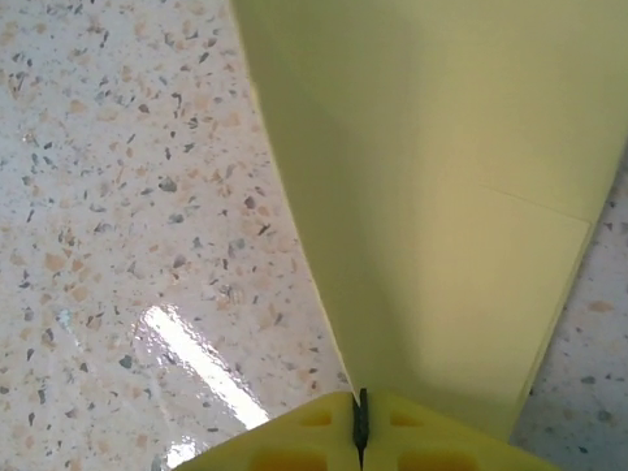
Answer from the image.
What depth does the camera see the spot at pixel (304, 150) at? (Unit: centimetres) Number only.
11.1
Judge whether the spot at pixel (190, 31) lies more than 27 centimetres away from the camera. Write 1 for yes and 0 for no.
0
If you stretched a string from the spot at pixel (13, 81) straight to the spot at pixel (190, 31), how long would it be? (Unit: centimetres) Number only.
5.0
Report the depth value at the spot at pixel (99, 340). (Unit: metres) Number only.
0.117
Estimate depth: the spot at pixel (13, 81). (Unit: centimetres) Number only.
13.6
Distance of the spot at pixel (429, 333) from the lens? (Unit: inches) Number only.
3.8
